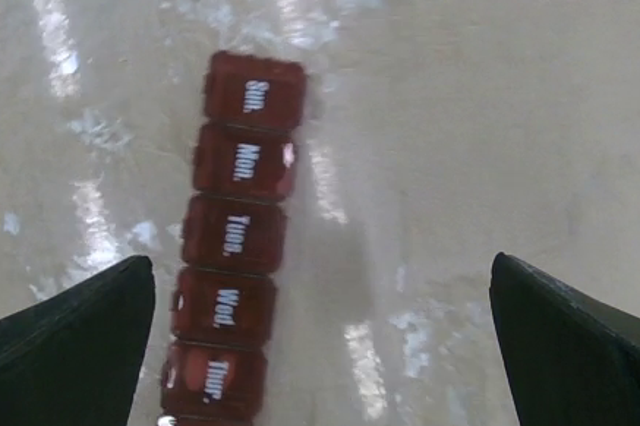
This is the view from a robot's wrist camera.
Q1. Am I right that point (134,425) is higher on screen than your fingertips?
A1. No.

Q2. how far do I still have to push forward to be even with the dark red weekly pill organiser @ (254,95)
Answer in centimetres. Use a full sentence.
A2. Ignoring sideways offset, the dark red weekly pill organiser @ (254,95) is ahead of the fingertips along the tool axis by 9.4 cm.

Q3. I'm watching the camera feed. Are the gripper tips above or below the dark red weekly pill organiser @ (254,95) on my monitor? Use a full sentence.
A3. The gripper tips appear below the dark red weekly pill organiser @ (254,95) in the camera image.

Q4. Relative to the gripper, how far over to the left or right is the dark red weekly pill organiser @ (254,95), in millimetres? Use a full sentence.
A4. The left/right displacement of the dark red weekly pill organiser @ (254,95) relative to the tool tip is 27 mm to the left.

